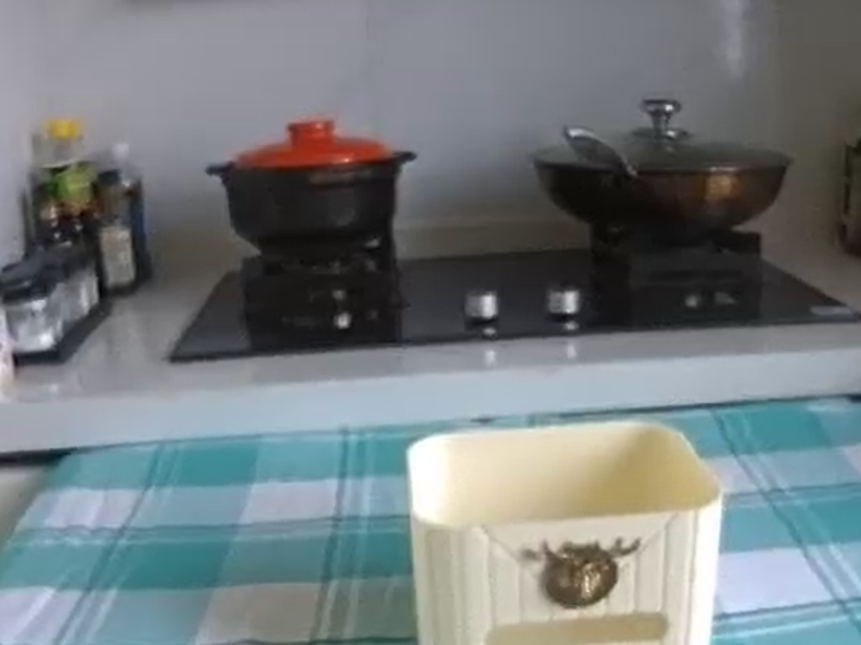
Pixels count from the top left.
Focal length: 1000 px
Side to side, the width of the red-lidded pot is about 206 mm.
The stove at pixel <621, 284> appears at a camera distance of 1164 mm.
